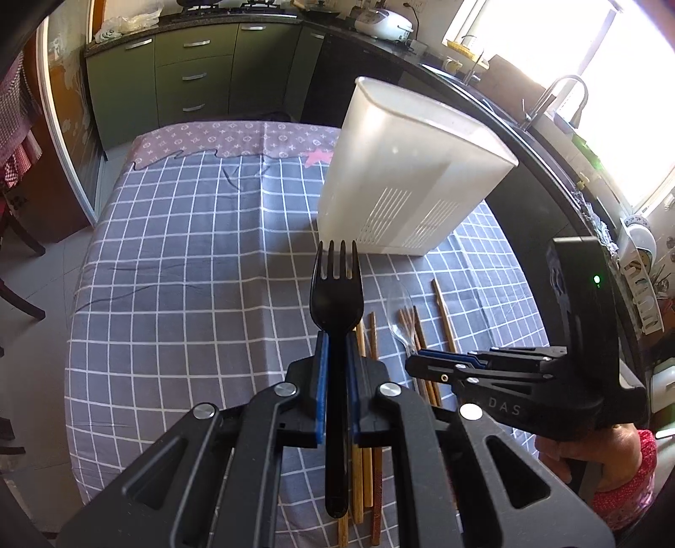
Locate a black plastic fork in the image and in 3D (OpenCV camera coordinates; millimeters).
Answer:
[336,291], at (1, 7, 129)

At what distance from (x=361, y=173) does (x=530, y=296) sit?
14.05 inches

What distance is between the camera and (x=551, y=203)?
54.0cm

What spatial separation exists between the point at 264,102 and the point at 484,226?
5.596ft

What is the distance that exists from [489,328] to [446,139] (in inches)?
9.06

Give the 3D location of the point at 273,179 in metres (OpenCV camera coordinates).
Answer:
(-0.074, -0.115, 0.289)

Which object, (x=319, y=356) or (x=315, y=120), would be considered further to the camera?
(x=315, y=120)

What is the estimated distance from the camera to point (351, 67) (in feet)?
3.066

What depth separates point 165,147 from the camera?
10.83 inches

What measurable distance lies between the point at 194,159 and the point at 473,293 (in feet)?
1.293

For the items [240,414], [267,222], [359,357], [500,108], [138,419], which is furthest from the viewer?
[500,108]

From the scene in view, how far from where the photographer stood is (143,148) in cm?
26.5

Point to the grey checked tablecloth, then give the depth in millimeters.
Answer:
[177, 295], 195 millimeters

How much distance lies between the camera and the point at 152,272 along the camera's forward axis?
0.644 ft

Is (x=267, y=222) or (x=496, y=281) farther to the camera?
(x=496, y=281)

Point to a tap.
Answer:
(541, 107)

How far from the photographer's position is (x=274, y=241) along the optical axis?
0.814ft

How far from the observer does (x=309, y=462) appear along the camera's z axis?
0.529 ft

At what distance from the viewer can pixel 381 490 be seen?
0.156 metres

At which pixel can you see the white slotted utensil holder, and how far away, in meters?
[405,181], 0.179 meters

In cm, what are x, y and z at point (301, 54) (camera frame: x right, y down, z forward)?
(-21.0, -135.9, 114.6)
